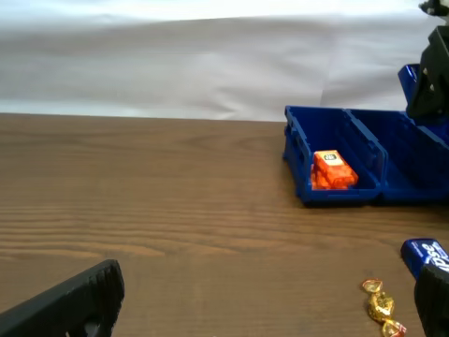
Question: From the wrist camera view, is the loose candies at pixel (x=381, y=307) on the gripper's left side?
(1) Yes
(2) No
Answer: 2

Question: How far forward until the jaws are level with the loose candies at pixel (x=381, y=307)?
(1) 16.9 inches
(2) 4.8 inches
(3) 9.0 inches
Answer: 2

